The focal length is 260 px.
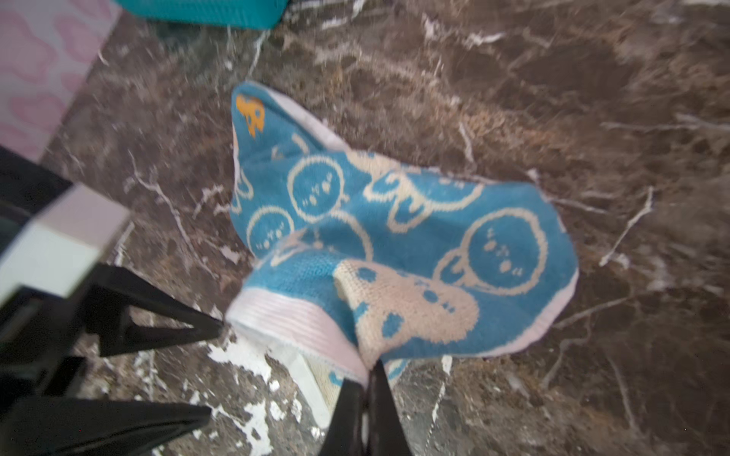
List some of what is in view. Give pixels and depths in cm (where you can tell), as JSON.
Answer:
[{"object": "white hem", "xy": [291, 316]}, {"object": "blue towel", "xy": [415, 221], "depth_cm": 18.1}]

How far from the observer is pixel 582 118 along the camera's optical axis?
178mm

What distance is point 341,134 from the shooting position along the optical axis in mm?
236

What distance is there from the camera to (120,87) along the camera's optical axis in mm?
366

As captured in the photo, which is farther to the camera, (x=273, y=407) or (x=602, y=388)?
(x=273, y=407)

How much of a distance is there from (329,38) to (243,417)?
340 millimetres

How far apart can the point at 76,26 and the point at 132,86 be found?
208 millimetres

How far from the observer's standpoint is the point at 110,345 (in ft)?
0.569

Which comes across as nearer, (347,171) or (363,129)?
(347,171)

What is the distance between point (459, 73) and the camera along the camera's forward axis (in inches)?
8.36

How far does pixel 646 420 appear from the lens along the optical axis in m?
0.139

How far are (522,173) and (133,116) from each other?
1.519 ft

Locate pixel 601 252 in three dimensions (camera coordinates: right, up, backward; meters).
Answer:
(0.150, -0.014, -0.160)

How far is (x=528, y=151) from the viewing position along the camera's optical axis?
7.26 inches

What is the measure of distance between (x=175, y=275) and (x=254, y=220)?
120mm

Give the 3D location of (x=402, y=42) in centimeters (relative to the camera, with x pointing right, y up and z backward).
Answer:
(3.7, 16.1, -23.6)

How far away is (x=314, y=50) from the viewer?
267 mm

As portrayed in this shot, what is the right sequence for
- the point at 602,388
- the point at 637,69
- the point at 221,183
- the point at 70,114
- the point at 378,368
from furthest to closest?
the point at 70,114, the point at 221,183, the point at 637,69, the point at 602,388, the point at 378,368
